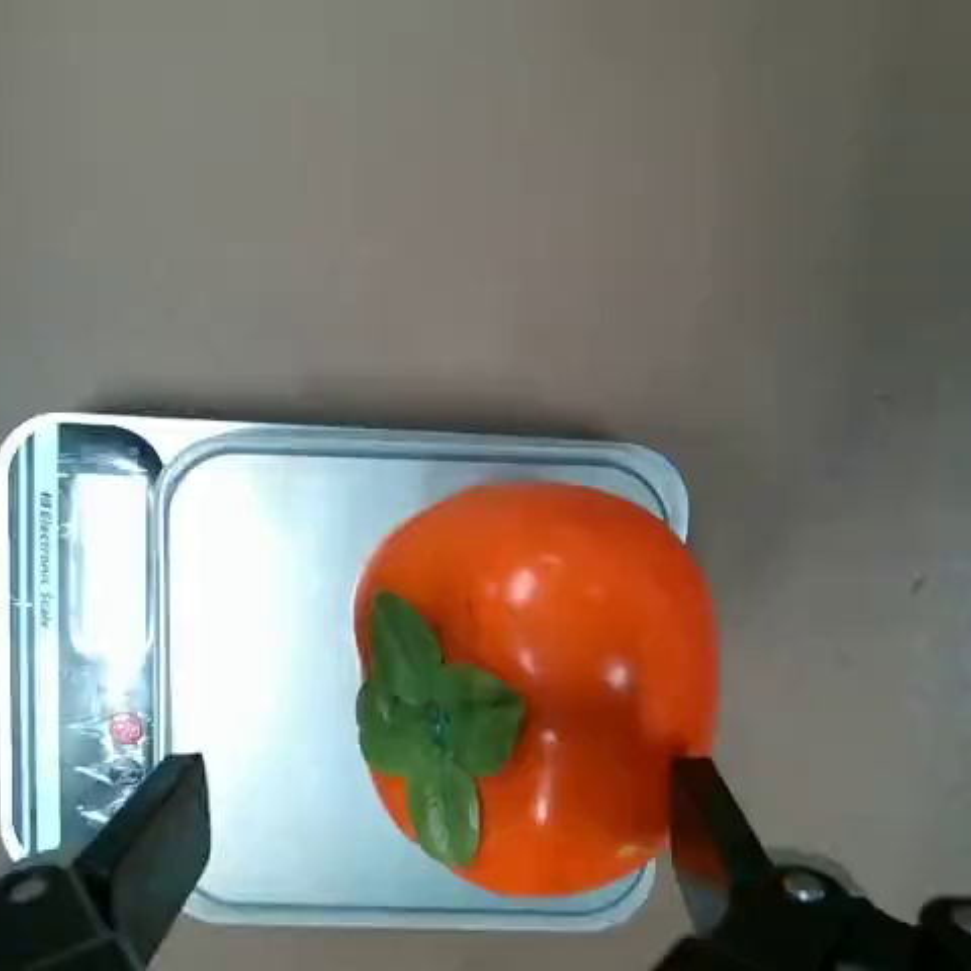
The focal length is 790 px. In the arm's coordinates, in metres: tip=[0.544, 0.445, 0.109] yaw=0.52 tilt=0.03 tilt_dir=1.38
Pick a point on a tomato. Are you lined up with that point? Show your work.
Tomato: at (537, 678)
Where the gripper would land: (445, 763)
Error right in the picture ≈ 0.017 m
Error up in the picture ≈ 0.021 m
Picture right, in the arm's axes = (cos(yaw), sin(yaw)) = (cos(0.52), sin(0.52)) = (0.868, 0.497)
Picture up, in the arm's axes = (-sin(yaw), cos(yaw)) = (-0.497, 0.868)
Move = error right * picture right + error up * picture up = 0.017 * (0.868, 0.497) + 0.021 * (-0.497, 0.868) = (0.004, 0.027) m
New position = tip + move = (0.544, 0.445) + (0.004, 0.027) = (0.548, 0.472) m
Length of the move = sqrt(0.004^2 + 0.027^2) = 0.027 m
Lined up (within 0.02 m)? 0.027 >= 0.02, so no
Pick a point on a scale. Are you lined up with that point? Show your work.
Scale: at (245, 670)
Where the gripper would land: (445, 763)
Error right in the picture ≈ -0.060 m
Error up in the picture ≈ -0.004 m
Picture right, in the arm's axes = (cos(yaw), sin(yaw)) = (cos(0.52), sin(0.52)) = (0.868, 0.497)
Picture up, in the arm's axes = (-sin(yaw), cos(yaw)) = (-0.497, 0.868)
Move = error right * picture right + error up * picture up = -0.060 * (0.868, 0.497) + (-0.004) * (-0.497, 0.868) = (-0.050, -0.033) m
New position = tip + move = (0.544, 0.445) + (-0.050, -0.033) = (0.494, 0.412) m
Length of the move = sqrt((-0.050)^2 + (-0.033)^2) = 0.060 m
Lined up (within 0.02 m)? 0.060 >= 0.02, so no
